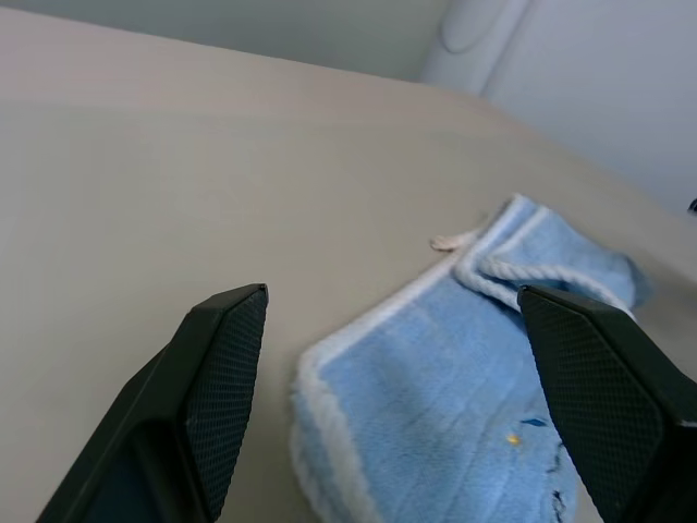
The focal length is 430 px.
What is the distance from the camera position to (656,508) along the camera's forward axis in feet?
0.203

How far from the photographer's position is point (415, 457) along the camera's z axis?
146 millimetres

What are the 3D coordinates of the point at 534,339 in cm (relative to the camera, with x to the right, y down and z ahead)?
(4.2, 1.7, 9.8)

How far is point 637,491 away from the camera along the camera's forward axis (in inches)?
2.50

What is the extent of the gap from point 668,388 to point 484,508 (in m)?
0.099

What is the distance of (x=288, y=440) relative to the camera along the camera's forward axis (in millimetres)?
139

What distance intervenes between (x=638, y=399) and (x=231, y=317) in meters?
0.066

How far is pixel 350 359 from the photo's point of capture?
172mm

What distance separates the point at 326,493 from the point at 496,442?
70 millimetres

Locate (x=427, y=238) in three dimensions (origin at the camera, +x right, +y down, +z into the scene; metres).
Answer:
(0.052, -0.017, 0.285)

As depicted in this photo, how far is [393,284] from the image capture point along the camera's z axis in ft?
0.753

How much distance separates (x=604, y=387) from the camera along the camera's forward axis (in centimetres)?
7.0

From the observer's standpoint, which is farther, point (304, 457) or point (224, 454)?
point (304, 457)

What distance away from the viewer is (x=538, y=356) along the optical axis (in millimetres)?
95

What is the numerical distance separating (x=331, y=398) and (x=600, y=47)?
0.927m

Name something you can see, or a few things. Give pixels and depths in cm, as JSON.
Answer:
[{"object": "towel", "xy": [468, 393], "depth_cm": 18.1}]

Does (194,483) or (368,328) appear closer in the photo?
(194,483)

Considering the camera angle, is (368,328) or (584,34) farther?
(584,34)
